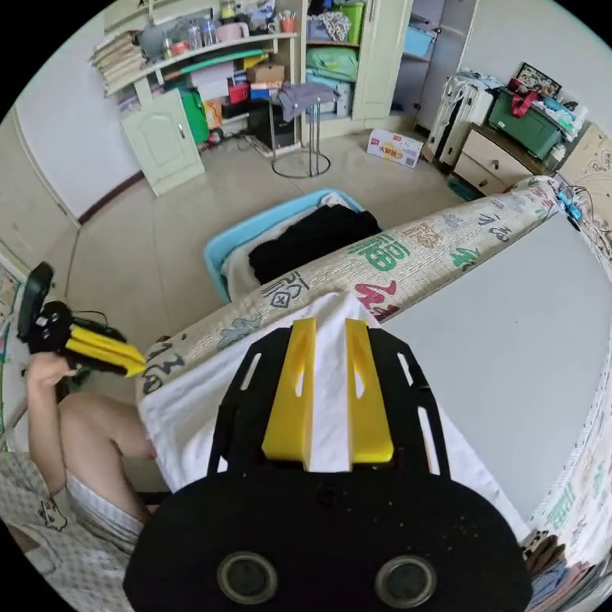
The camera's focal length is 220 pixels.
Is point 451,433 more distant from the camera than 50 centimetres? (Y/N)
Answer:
N.
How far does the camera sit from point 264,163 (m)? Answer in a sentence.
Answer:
Seen from the camera, point 264,163 lies at a depth of 1.852 metres.
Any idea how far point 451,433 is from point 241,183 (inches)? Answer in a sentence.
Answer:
Taking depth into account, point 451,433 and point 241,183 are 82.6 inches apart.
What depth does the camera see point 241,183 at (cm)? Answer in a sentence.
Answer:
In camera coordinates, point 241,183 has a depth of 173.0 centimetres.
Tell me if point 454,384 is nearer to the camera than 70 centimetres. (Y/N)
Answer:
Y.
